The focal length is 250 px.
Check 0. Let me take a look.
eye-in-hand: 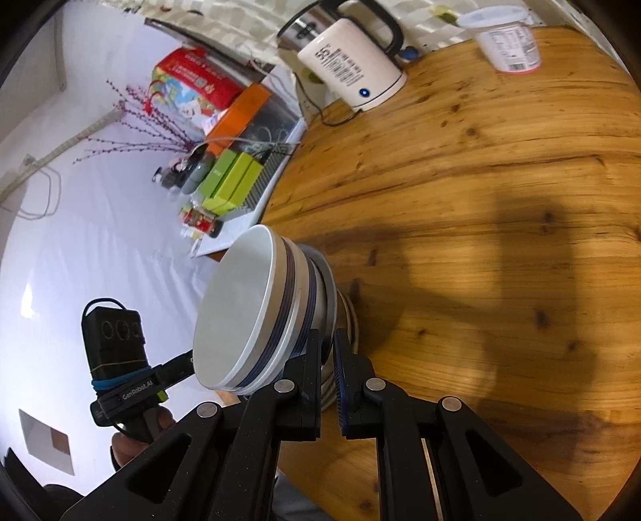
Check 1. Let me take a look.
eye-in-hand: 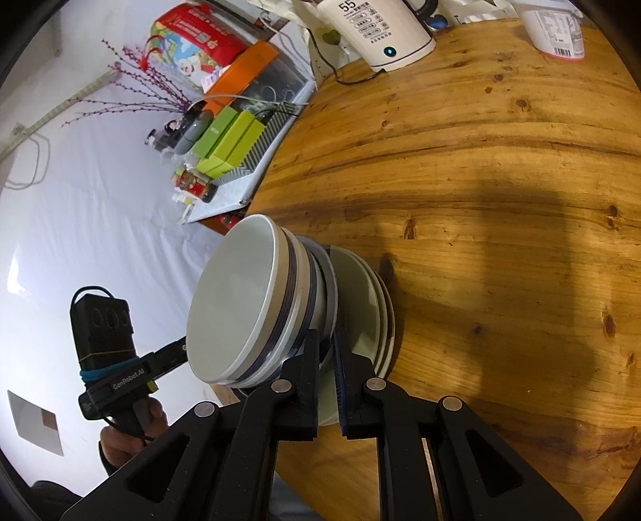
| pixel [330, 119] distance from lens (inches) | 14 |
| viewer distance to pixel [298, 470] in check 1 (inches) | 7 |
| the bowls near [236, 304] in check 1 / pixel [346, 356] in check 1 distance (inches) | 4 |
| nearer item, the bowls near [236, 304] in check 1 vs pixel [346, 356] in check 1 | pixel [346, 356] in check 1 |
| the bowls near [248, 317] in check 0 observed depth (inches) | 7 |
